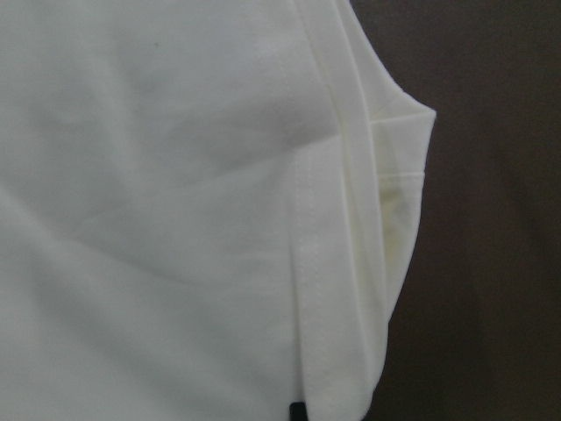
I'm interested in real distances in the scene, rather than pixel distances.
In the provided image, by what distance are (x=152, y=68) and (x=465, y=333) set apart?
165 millimetres

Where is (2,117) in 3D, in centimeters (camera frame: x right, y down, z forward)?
(-11.7, -3.9, 16.9)

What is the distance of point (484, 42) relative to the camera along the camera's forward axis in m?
0.163

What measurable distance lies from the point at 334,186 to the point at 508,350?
0.092m

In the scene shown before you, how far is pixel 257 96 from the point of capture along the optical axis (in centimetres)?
16.4

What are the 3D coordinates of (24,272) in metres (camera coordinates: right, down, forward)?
(-0.105, 0.026, 0.166)

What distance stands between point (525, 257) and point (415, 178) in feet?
0.170

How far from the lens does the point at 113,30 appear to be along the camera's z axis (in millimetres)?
170

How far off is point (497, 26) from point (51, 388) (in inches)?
9.11

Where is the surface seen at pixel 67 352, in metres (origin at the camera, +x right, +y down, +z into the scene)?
(-0.086, 0.058, 0.163)

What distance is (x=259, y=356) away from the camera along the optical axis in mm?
160

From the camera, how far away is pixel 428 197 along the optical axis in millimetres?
161

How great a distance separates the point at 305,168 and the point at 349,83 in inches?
1.52

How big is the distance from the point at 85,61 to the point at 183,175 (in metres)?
0.064

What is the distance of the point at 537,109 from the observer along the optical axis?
160 millimetres

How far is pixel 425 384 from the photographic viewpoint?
157mm

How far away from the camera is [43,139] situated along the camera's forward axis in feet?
0.558

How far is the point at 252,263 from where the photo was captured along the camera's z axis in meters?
0.163
